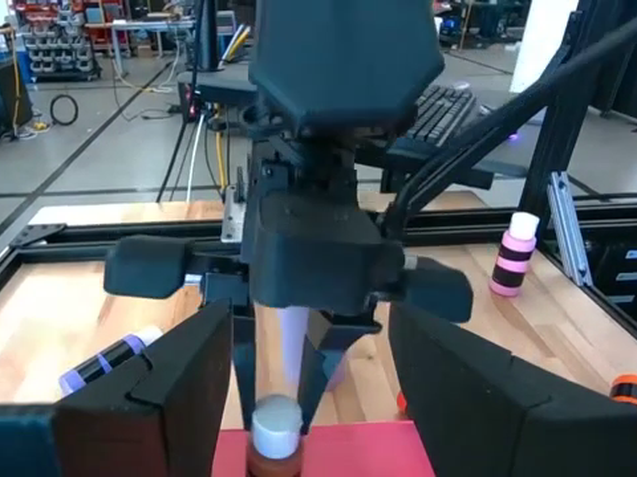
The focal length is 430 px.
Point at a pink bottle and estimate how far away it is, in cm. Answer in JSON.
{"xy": [518, 244], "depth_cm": 48.0}
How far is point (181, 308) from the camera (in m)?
0.505
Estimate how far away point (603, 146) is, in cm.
337.6
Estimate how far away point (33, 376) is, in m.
0.419
